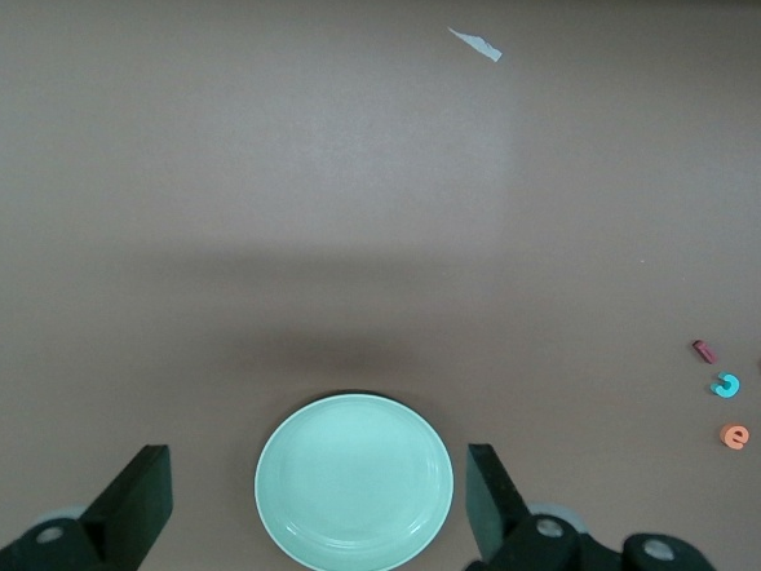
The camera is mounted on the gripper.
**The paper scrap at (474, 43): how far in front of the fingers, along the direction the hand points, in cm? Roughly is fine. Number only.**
32

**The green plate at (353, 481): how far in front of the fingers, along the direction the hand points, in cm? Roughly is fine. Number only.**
34

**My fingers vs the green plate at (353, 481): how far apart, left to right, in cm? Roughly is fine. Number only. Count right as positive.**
+1

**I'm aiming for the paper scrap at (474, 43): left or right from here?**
right

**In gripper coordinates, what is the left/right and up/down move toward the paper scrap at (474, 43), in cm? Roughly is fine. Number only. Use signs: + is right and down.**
[+12, -24]

